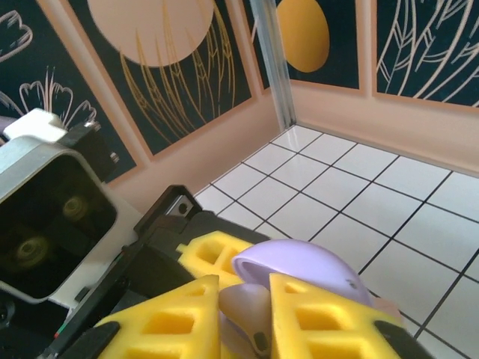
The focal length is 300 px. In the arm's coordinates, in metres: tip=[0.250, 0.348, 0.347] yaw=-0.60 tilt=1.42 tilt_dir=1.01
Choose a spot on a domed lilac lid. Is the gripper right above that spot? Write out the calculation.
Domed lilac lid: at (299, 269)
Going straight down, the gripper lands at: (245, 291)
Gap right in the picture ≈ 0.018 m
Gap up in the picture ≈ 0.002 m
Picture right, in the arm's axes = (cos(yaw), sin(yaw)) = (cos(-0.60), sin(-0.60)) = (0.825, -0.565)
Picture up, in the arm's axes = (-sin(yaw), cos(yaw)) = (0.565, 0.825)
Move = gap right × picture right + gap up × picture up = 0.018 × (0.825, -0.565) + 0.002 × (0.565, 0.825) = (0.016, -0.009) m
Goal = tip + move = (0.250, 0.348) + (0.016, -0.009) = (0.266, 0.339) m
Distance to move = √(0.016² + (-0.009)²) = 0.018 m
Lined up (within 0.02 m)? 0.018 < 0.02, so yes
